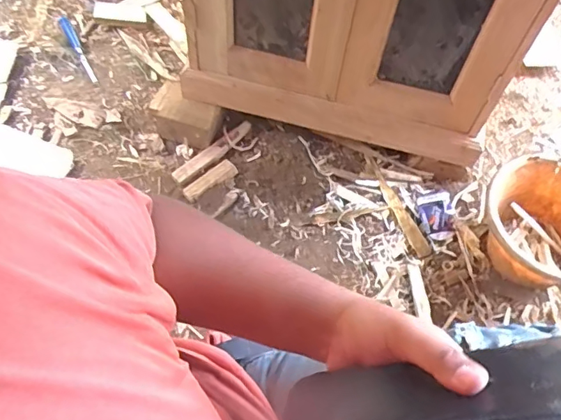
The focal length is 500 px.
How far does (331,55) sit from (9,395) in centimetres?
83.3

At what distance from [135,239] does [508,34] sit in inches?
27.92

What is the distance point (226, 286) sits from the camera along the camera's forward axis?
40.9cm

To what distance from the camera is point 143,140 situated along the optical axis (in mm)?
1095

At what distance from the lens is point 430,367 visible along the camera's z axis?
1.019 feet

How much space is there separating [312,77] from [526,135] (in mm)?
555

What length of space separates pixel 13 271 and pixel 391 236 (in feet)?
2.831

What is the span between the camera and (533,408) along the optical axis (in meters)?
0.266

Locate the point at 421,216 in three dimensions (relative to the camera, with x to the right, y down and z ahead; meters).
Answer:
(0.288, 0.013, 1.024)

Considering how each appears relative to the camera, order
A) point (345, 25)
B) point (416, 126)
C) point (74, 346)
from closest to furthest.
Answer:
point (74, 346) < point (345, 25) < point (416, 126)

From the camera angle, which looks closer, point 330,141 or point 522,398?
point 522,398

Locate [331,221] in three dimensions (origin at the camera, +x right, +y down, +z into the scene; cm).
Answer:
(10.4, 2.3, 103.2)

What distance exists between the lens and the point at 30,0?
52.17 inches

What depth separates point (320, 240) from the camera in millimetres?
1017

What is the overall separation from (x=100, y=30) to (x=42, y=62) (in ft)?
0.551

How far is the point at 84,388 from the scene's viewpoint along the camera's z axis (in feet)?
0.766

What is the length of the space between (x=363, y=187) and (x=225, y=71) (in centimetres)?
37.0

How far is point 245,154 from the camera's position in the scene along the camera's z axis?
108.6 centimetres

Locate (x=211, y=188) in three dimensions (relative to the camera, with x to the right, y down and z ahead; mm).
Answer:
(-143, -44, 1048)

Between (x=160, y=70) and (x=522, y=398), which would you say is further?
(x=160, y=70)

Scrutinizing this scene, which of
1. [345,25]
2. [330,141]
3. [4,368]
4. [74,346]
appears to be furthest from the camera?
[330,141]

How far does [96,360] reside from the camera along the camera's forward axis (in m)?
0.248

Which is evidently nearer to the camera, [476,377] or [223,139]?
[476,377]
